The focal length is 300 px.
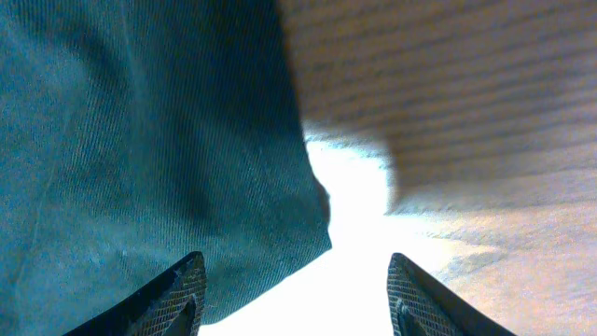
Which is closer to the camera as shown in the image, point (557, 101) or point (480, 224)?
point (557, 101)

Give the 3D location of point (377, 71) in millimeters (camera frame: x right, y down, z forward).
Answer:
(23, -27, 87)

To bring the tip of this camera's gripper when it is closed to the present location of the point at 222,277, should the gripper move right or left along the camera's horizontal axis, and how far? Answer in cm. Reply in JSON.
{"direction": "left", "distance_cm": 3.1}

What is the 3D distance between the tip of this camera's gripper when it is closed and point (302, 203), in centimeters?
2.6

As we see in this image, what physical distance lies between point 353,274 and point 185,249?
0.068 meters

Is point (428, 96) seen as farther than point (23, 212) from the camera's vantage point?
No

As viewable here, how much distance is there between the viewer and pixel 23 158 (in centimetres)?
11.5

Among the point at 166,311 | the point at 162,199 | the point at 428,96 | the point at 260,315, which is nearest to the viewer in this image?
the point at 166,311

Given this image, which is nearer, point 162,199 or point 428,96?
point 428,96

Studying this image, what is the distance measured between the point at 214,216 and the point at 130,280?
0.061 meters

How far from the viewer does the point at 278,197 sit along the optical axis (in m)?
0.109

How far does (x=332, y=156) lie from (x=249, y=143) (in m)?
0.028

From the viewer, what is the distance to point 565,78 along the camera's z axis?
0.267 ft

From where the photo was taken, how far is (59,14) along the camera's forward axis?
89 millimetres

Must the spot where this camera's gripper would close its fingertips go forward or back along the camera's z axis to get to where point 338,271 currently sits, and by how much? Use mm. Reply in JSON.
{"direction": "forward", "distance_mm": 27}

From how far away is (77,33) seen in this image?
9.1 centimetres

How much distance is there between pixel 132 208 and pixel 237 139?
0.052 m

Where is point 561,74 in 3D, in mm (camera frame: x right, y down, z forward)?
(72, -25, 81)

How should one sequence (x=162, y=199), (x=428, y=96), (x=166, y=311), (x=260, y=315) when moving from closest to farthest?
(x=166, y=311)
(x=428, y=96)
(x=162, y=199)
(x=260, y=315)

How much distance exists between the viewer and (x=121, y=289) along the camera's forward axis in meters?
0.140

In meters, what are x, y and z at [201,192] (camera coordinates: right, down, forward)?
(-0.034, 0.009, 0.109)

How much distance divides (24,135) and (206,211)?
73mm

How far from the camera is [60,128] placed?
107 millimetres

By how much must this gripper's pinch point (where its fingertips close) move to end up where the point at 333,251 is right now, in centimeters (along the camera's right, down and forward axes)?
(1.5, -0.2, 2.3)

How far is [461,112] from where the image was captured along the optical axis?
0.089 meters

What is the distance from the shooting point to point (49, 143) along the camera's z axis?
4.35 inches

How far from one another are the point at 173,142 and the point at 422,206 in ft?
0.287
